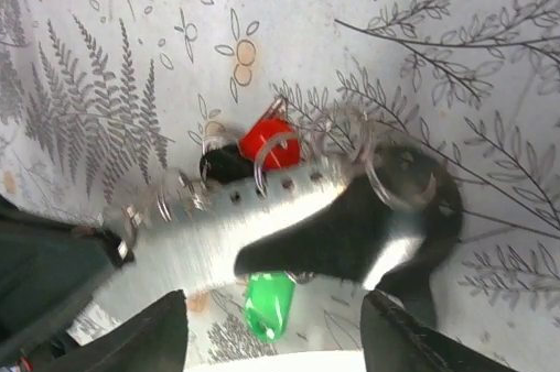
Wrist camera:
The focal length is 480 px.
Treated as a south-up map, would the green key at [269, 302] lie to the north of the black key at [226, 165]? Yes
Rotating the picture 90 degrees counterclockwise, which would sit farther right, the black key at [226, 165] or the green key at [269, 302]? The green key
